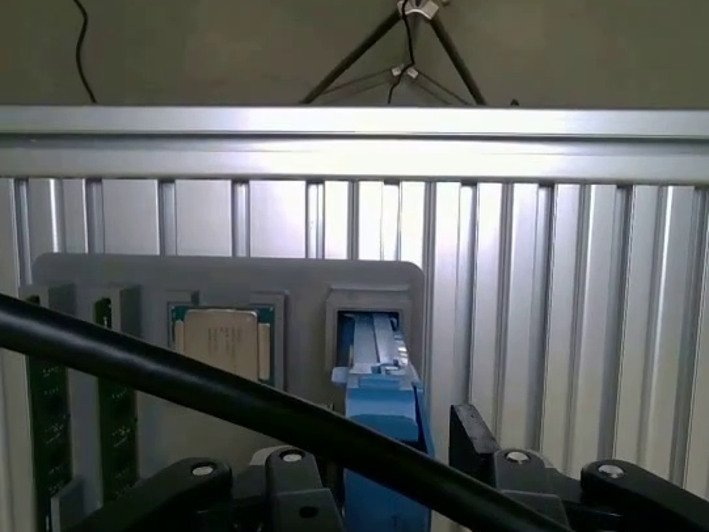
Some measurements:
The distance of the surface at <410, 257> from the surface at <553, 34> is about 39.9 inches.
Along the camera's viewing axis, the surface at <186, 123> is 10.6 inches out.
The range from the camera to the surface at <565, 70> is 42.5 inches.
The depth of the surface at <262, 59> is 42.2 inches.
From where the picture was taken, the surface at <531, 161> is about 10.5 inches away.
